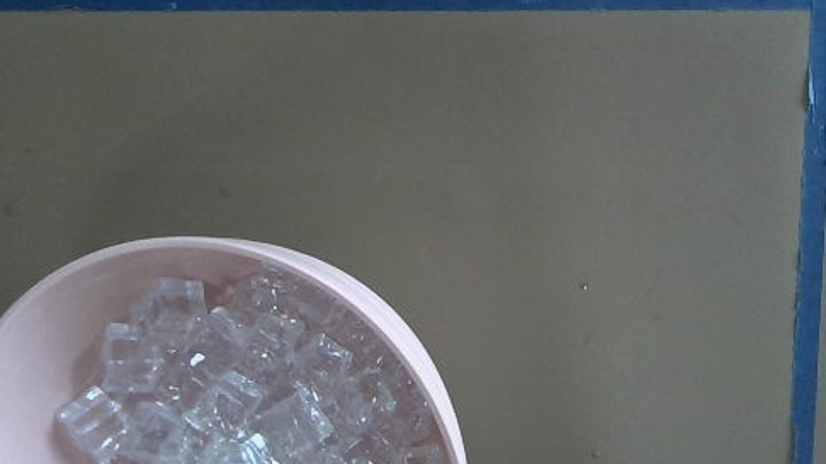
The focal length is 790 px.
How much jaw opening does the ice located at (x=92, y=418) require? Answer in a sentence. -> Width-wise, the ice located at (x=92, y=418) comes in at 2.6 centimeters.
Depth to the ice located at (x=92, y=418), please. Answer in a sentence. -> The camera sees the ice located at (x=92, y=418) at a depth of 34.0 centimeters.
